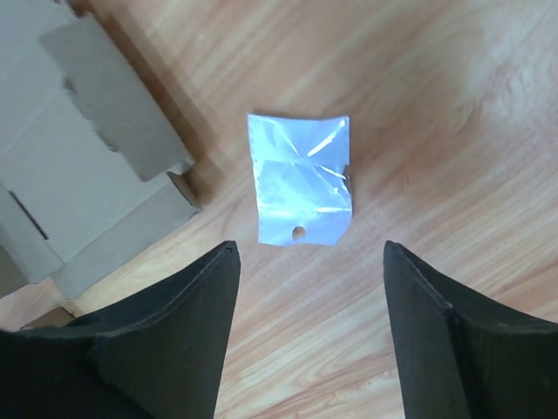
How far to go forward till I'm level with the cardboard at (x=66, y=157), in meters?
Roughly 0.085 meters.
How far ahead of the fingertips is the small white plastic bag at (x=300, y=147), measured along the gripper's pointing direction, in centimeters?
Approximately 5.5 centimeters.
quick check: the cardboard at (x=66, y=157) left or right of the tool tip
Left, no doubt.
